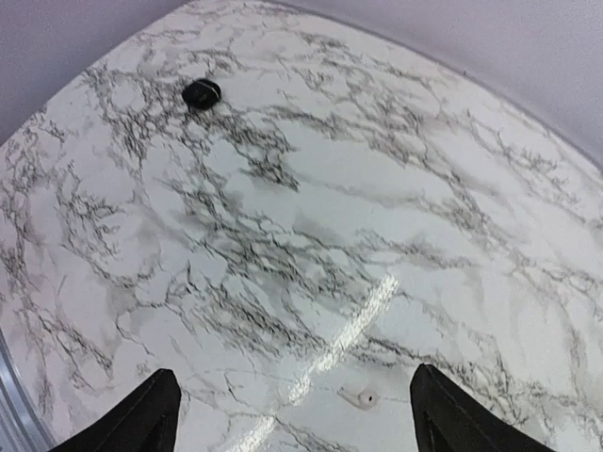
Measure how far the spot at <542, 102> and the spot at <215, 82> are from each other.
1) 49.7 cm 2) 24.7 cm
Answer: 1
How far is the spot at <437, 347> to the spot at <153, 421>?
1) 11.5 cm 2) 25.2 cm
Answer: 2
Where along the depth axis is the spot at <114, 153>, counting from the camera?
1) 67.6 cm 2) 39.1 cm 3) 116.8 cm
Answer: 2
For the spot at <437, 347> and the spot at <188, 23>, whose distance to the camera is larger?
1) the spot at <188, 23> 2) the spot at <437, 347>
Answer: 1
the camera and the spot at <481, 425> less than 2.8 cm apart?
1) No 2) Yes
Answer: 1
